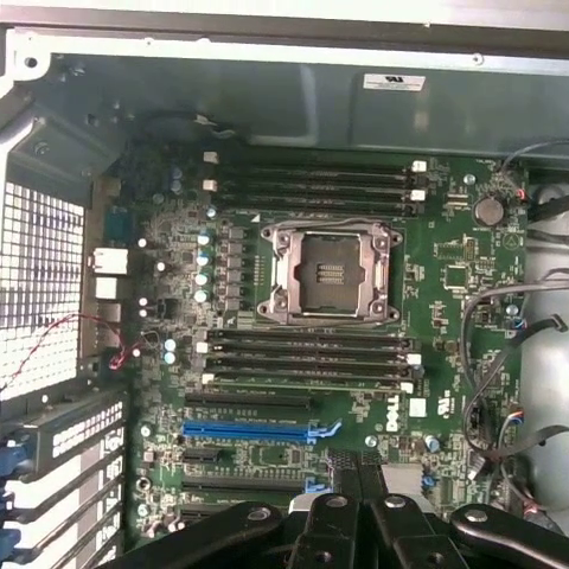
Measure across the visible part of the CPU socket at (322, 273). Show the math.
True size ≈ 8.4 cm
Endpoints: (273, 273), (388, 273)
Size in the image = 388 − 273 = 115 px
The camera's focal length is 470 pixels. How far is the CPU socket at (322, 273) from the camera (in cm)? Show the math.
Distance from the camera = focal length × true size ÷ size in the image = 470 × 8.4 ÷ 115 = 34.3 cm
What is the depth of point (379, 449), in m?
0.34
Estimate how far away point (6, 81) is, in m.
0.20
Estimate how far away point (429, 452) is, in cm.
34.3
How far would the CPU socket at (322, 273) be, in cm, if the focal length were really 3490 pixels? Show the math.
Distance from the camera = focal length × true size ÷ size in the image = 3490 × 8.4 ÷ 115 = 254.9 cm
